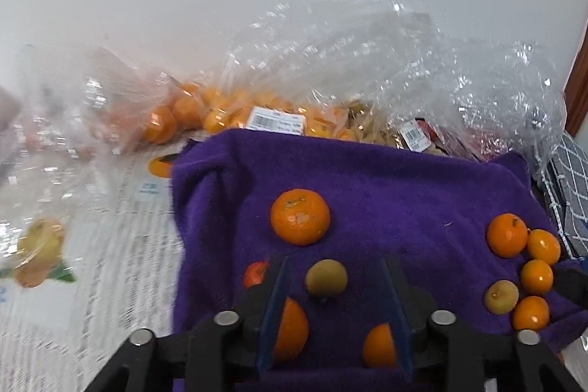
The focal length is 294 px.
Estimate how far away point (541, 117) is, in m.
0.31
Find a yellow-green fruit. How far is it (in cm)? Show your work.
Position in the image: (325, 276)
Opposite edges: (305, 282), (347, 274)
Apparent size = √((347 - 305)² + (282 - 274)²) = 43 px
True size ≈ 2.7 cm
Distance = focal length · true size / apparent size = 294 · 2.7 / 43 = 18.5 cm
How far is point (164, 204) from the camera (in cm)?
21.1
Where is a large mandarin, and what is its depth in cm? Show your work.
Position in the image: (299, 217)
Opposite edges: (270, 217), (331, 217)
Apparent size = 331 - 270 = 61 px
True size ≈ 4.2 cm
Distance = focal length · true size / apparent size = 294 · 4.2 / 61 = 20.2 cm
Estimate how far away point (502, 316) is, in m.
0.19
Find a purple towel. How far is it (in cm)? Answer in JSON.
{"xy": [387, 200], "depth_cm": 27.3}
